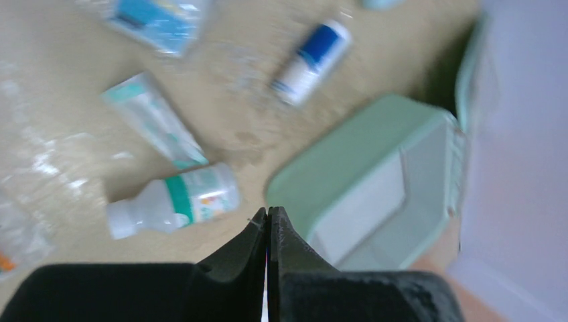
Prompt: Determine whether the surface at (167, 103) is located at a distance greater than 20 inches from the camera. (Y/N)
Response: N.

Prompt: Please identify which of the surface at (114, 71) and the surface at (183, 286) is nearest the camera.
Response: The surface at (183, 286).

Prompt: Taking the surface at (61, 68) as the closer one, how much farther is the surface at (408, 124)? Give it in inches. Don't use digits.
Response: Five inches.

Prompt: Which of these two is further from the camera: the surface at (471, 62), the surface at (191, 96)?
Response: The surface at (471, 62).

